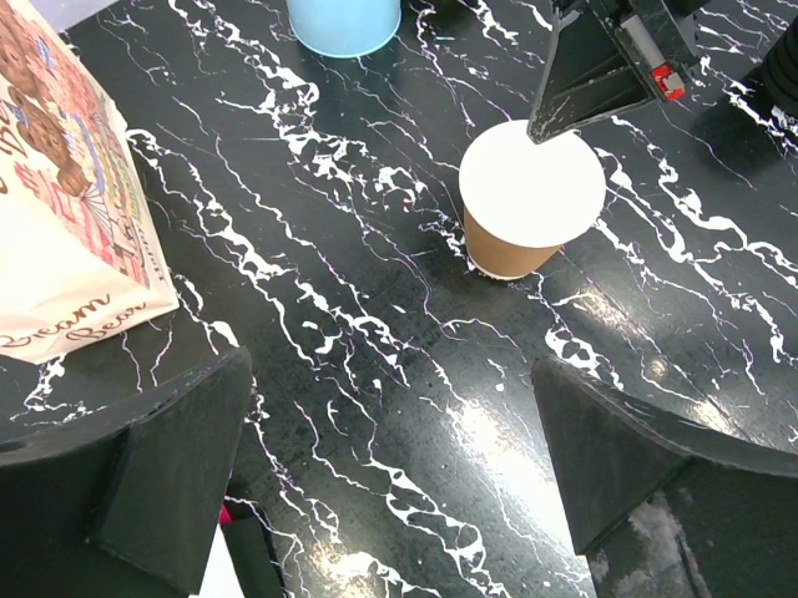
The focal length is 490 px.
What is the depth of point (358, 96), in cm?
43.4
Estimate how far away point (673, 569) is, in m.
0.076
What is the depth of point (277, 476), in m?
0.339
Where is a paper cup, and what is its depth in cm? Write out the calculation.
Location: (533, 196)
Endpoints: (479, 137), (563, 244)
Span in the image = sqrt((563 - 479)^2 + (244 - 137)^2) = 136 px
Physical span: about 8.7 cm
Depth = focal length * physical span / span in the image = 490 * 8.7 / 136 = 31.3 cm
